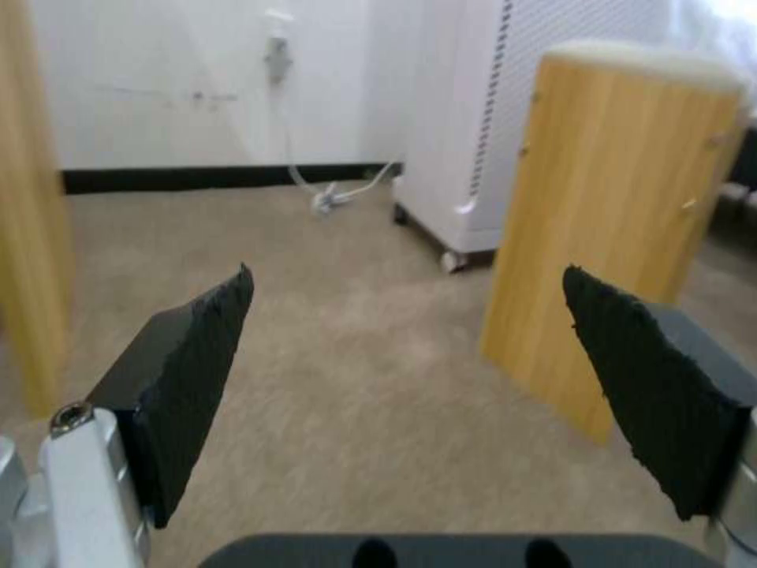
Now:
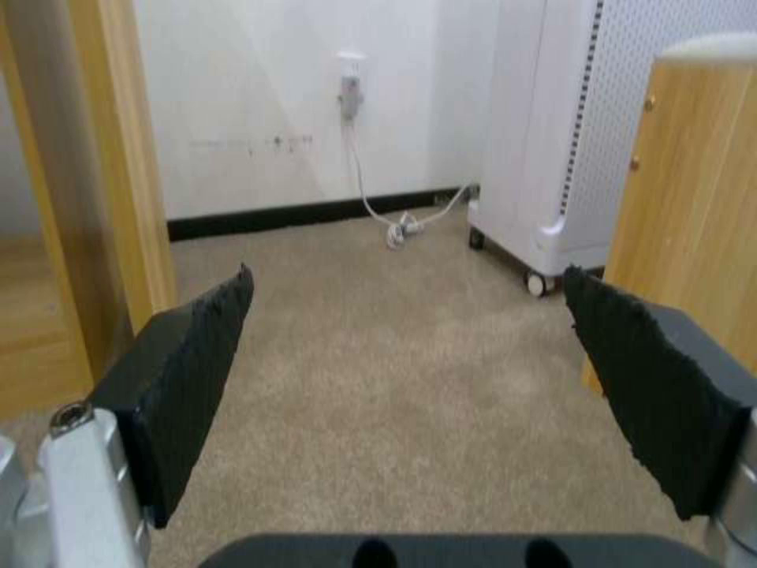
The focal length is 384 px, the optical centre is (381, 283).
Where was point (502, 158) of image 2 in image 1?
[423, 136]
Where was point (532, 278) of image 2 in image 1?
[446, 255]
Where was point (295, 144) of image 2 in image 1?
[218, 102]
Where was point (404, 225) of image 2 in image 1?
[331, 195]
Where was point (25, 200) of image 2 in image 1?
out of view
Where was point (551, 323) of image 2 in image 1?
[459, 297]
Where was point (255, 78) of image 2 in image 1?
[172, 26]
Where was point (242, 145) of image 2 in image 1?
[157, 97]
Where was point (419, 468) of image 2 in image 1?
[310, 427]
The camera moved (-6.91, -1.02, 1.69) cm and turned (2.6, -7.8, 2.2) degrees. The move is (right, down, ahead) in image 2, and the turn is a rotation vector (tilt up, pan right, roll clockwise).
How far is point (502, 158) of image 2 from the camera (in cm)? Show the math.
Same point in image 1: (423, 136)
Lens distortion: small, but non-square pixels can throw off triangulation
Estimated depth ≈ 93.0 cm
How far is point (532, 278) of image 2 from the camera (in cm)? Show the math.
Same point in image 1: (446, 255)
Lens distortion: small
Corrected for the turn = (446, 255) rotated by (-2.6, 7.8, -2.2) degrees = (500, 268)
Parallax in x = 500 − 532 = -32 px
Pixels from centre = 500 − 381 = 119 px
Depth = (focal length × move right − pixels from centre × move ahead) / parallax = (384 × (-6.91) − 119 × 1.69) / (-32) = (-2653.44 − 201.11) / (-32) = -2854.55 / (-32) = 89.2 cm
